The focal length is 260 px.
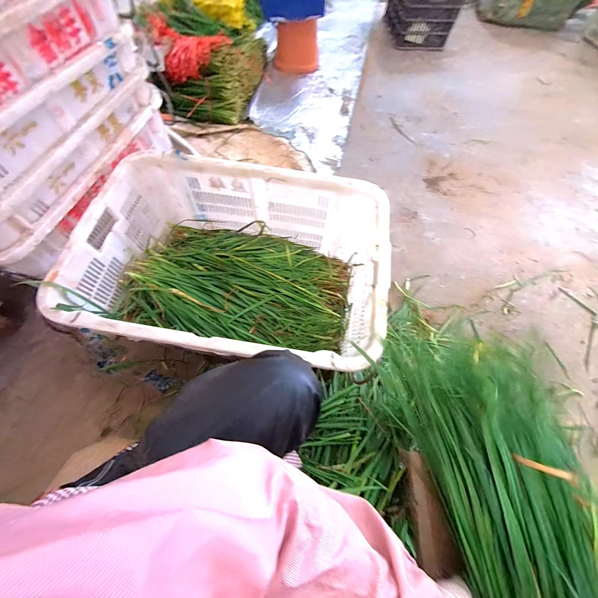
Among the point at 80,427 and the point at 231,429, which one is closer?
the point at 231,429

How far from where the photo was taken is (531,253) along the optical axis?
1012 millimetres

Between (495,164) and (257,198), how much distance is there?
125.8 centimetres

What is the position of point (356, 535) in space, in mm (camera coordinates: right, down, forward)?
(60, 245, 265)

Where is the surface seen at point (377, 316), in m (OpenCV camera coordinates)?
(0.156, 0.034, 0.505)

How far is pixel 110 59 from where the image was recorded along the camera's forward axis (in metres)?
0.648

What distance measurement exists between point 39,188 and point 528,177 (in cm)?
180.0

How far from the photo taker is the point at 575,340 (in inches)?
33.00

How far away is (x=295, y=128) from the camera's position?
1275mm

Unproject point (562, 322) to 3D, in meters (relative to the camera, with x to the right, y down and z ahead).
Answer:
(0.921, 0.081, 0.895)

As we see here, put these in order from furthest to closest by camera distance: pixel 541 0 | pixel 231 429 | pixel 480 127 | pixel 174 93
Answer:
pixel 541 0, pixel 480 127, pixel 174 93, pixel 231 429

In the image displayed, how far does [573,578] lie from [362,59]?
7.002 feet

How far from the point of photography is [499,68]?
58.01 inches

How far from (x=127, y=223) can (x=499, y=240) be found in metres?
1.317

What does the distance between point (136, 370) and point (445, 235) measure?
119.5cm

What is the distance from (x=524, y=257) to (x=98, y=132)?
4.841 feet

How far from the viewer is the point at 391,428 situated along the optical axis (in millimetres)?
524

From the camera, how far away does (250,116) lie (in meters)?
1.278

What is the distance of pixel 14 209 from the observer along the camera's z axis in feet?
1.677

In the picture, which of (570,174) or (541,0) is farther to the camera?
(541,0)

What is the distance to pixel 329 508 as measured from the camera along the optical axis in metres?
0.268

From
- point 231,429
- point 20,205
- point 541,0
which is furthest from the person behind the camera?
point 541,0

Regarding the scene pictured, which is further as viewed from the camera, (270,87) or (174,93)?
(270,87)
